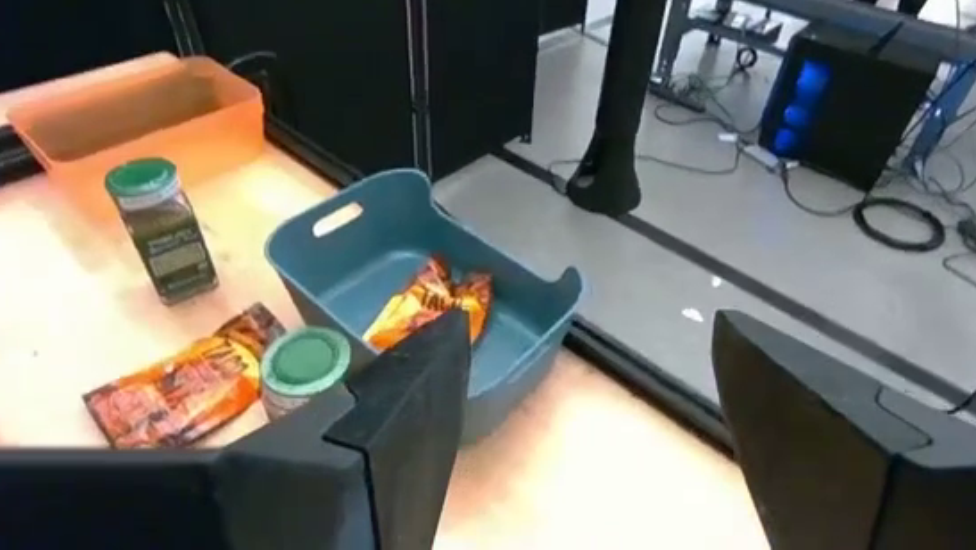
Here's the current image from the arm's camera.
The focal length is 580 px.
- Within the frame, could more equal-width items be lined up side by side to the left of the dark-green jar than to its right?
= no
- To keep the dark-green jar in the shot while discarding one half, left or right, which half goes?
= right
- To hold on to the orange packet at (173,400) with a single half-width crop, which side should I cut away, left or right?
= right
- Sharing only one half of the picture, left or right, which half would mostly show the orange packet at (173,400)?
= left
